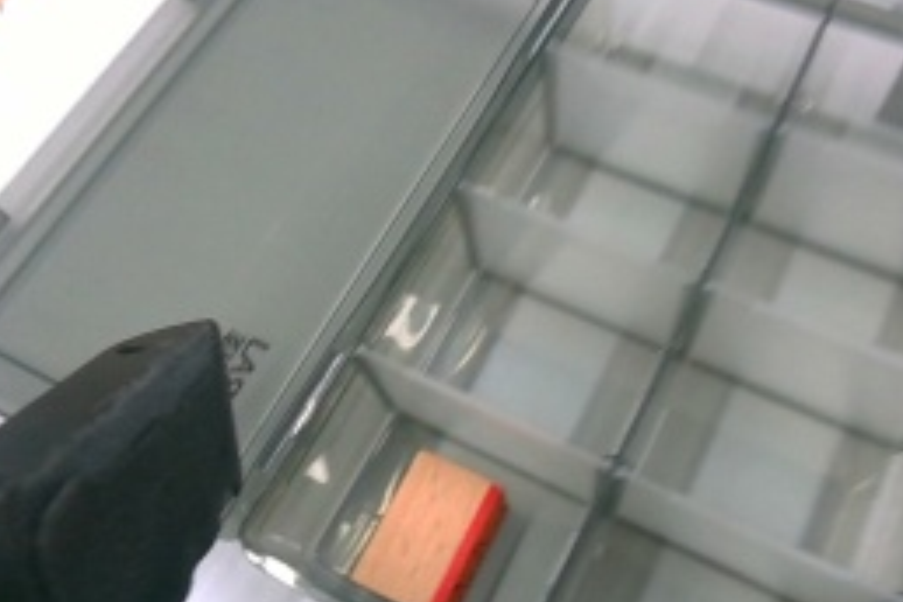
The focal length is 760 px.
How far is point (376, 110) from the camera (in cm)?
24.2
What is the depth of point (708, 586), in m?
0.187
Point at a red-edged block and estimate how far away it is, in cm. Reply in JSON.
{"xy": [449, 505], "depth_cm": 18.2}
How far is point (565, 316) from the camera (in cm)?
21.6
